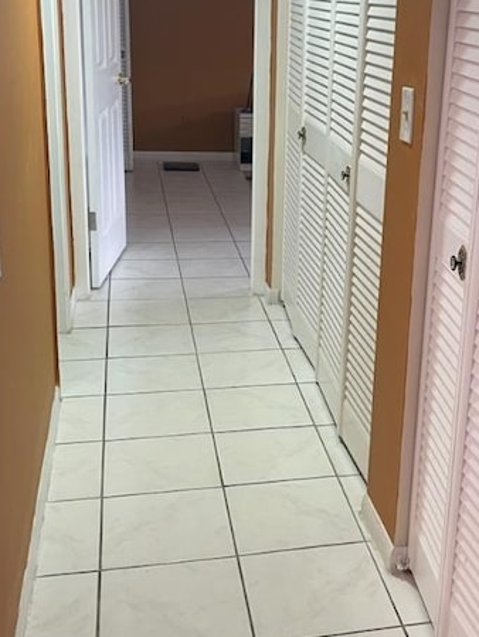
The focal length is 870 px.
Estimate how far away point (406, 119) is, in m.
2.041
